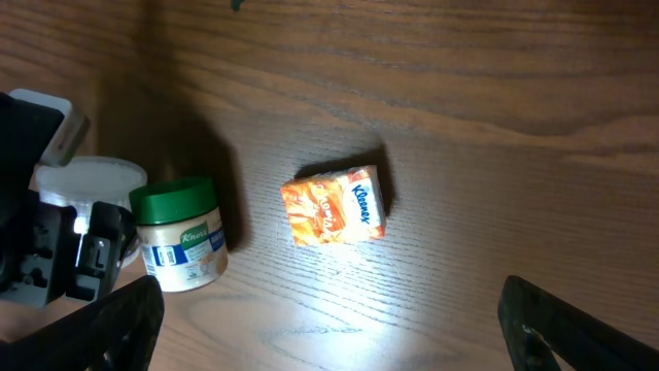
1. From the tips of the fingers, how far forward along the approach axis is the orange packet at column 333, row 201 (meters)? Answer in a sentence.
The orange packet at column 333, row 201 lies ahead of the gripper tips, along the gripper axis, by 0.147 m.
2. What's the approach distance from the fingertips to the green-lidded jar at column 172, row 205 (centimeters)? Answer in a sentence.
Ignoring sideways offset, the green-lidded jar at column 172, row 205 is ahead of the fingertips along the tool axis by 14.9 cm.
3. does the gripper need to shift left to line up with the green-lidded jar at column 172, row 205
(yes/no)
Yes.
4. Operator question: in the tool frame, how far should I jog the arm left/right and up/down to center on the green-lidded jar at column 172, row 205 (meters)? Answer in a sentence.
To line the gripper up with the green-lidded jar at column 172, row 205 in its own frame, it should move 0.117 m to the left and 0.048 m down.
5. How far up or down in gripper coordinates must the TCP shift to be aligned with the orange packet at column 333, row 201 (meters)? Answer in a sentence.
For the arm to point straight at the orange packet at column 333, row 201, its up/down shift in the gripper's frame is 0.043 m down.
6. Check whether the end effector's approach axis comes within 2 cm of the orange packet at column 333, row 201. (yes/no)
No.
